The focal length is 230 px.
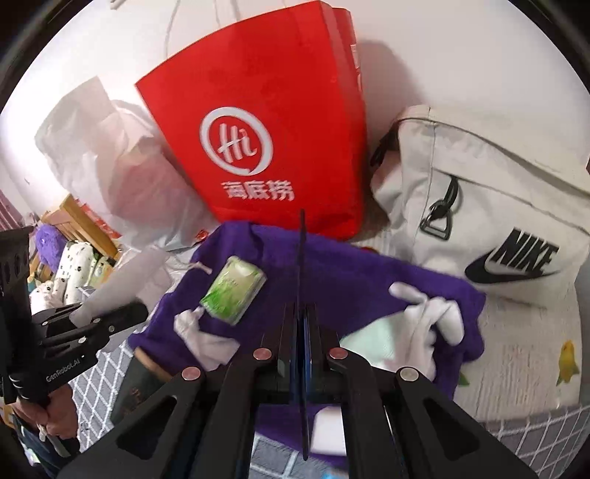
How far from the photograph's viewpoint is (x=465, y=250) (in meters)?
0.179

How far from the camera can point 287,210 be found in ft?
0.877

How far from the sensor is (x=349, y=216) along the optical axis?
25.2cm

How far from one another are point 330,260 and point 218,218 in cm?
19.5

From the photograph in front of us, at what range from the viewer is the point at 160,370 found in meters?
0.174

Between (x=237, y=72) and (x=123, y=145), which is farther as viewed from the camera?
(x=123, y=145)

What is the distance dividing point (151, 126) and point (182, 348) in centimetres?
39.0

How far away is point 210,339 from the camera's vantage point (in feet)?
0.783

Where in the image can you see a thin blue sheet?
(302, 258)

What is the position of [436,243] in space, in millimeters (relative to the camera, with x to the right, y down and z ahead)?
(137, -7, 197)

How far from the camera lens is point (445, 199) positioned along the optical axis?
0.590ft

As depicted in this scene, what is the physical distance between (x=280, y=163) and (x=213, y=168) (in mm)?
93

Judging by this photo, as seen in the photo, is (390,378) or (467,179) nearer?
(390,378)

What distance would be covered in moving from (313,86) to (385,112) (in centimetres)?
16.1

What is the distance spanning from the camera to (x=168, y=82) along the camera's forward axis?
6.10 inches

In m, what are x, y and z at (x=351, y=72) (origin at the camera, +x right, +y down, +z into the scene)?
(0.047, -0.162, 0.155)

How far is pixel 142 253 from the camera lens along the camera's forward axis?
0.161 meters

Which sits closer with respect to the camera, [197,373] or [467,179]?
[197,373]
